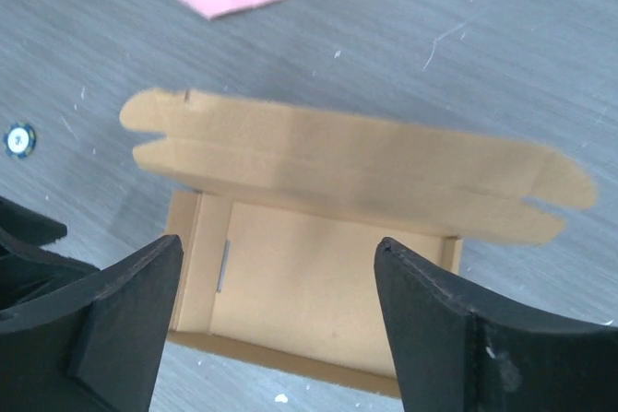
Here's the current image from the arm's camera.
The gripper must shift which way to line up with the poker chip, left or right?
Answer: left
The cardboard box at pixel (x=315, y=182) on the left side of the tool?
Answer: no
If the hand keeps moving straight where it points, how far until the fingertips are level with the cardboard box? Measure in mm.
Answer: 68
How far must the jaws travel forward to reach the level of the poker chip? Measure in mm.
Answer: 250
